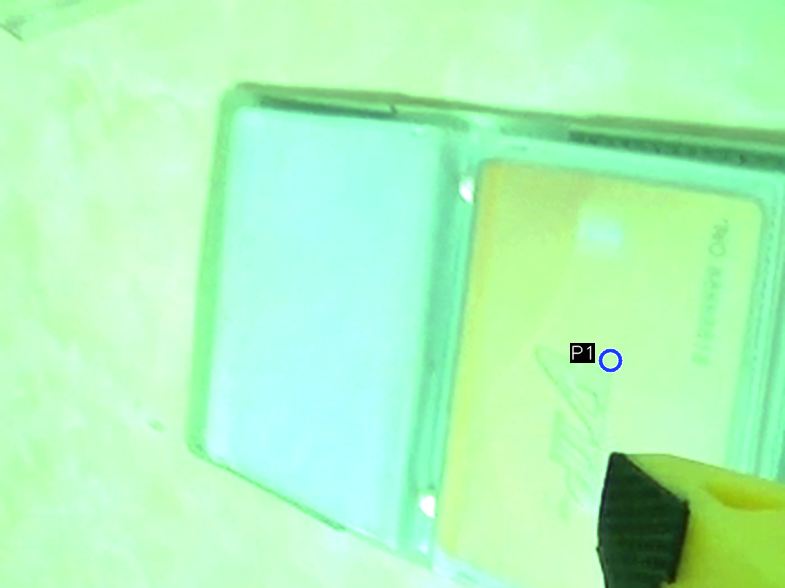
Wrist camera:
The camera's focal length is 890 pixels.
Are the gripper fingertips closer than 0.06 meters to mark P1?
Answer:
Nope
